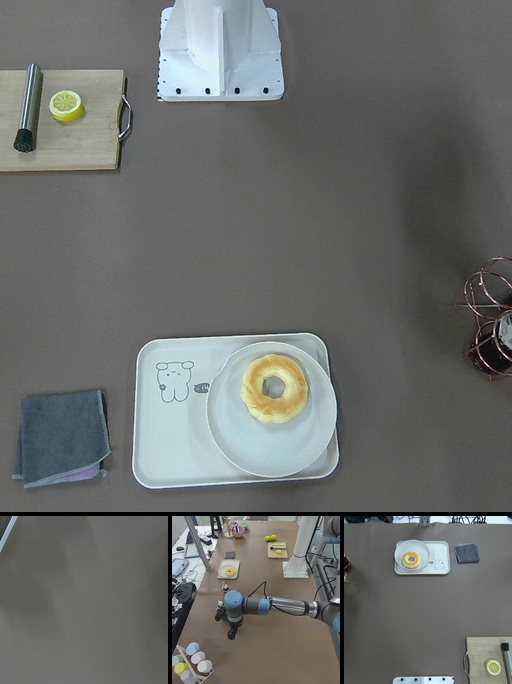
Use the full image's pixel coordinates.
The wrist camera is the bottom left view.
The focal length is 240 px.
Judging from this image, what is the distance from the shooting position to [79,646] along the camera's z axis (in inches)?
15.96

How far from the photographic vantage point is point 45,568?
0.419 meters

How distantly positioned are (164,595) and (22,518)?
10.82 inches

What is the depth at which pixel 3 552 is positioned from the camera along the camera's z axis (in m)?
0.428

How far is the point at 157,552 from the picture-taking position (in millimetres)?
400

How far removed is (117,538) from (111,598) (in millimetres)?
102

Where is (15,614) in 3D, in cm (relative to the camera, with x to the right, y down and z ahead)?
(-11.8, 2.4, 42.0)

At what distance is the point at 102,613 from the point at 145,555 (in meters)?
0.120

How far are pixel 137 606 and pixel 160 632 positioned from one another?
2.25 inches

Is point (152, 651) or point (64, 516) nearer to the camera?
point (152, 651)

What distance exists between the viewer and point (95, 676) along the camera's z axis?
1.312 feet

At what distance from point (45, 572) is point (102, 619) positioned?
0.127 m

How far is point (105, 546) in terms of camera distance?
410mm

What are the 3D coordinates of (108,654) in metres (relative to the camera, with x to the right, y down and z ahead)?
(0.041, 0.090, 0.400)

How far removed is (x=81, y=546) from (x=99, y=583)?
70 mm

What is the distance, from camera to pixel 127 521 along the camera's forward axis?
16.06 inches

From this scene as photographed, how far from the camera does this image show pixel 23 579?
16.60 inches

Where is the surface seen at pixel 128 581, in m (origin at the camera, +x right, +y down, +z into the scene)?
(0.074, -0.030, 0.403)

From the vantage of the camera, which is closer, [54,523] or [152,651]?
[152,651]

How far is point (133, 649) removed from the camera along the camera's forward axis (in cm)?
39.6
